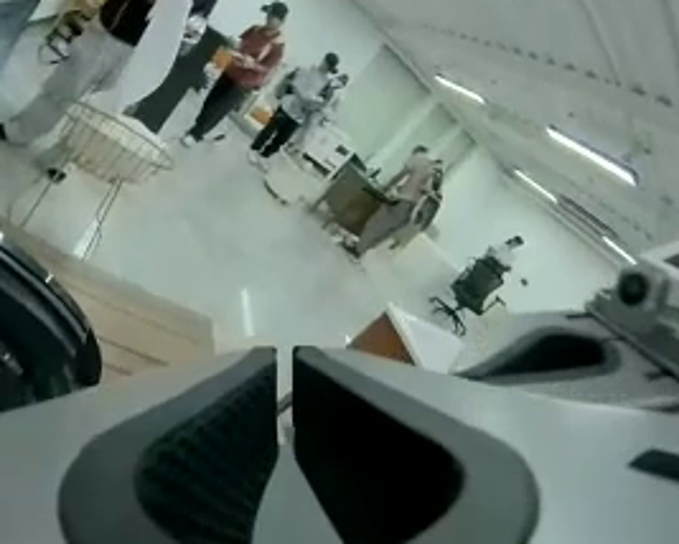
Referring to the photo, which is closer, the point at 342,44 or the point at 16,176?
the point at 16,176

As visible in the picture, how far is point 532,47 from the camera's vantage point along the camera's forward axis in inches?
119.18

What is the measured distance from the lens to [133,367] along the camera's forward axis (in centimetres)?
122.5

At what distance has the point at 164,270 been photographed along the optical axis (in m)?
1.94

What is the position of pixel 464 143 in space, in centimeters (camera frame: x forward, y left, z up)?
(468.9, -164.2, 158.6)

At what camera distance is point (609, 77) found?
2.61m

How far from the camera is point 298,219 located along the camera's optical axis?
4145 millimetres

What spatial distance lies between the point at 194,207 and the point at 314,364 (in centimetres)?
280.3

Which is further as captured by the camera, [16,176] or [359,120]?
[359,120]

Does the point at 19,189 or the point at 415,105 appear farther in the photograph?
the point at 415,105

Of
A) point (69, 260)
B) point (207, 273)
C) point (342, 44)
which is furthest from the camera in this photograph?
point (342, 44)

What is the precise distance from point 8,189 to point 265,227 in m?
2.19

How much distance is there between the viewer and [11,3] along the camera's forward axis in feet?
2.64

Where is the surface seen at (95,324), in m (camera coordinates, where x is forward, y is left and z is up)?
(1.234, 0.856, -0.225)

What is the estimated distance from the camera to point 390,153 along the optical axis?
468.8 cm

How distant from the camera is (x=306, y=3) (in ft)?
12.18

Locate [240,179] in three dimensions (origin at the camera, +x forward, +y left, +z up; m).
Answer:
(3.701, 1.001, 0.921)

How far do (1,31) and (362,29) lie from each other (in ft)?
13.19

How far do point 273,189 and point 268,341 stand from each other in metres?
2.32

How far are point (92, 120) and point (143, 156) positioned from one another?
0.24 metres

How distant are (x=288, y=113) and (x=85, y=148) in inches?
120.89

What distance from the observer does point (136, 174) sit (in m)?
1.33

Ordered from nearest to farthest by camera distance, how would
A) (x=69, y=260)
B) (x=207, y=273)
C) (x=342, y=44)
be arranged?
(x=69, y=260)
(x=207, y=273)
(x=342, y=44)
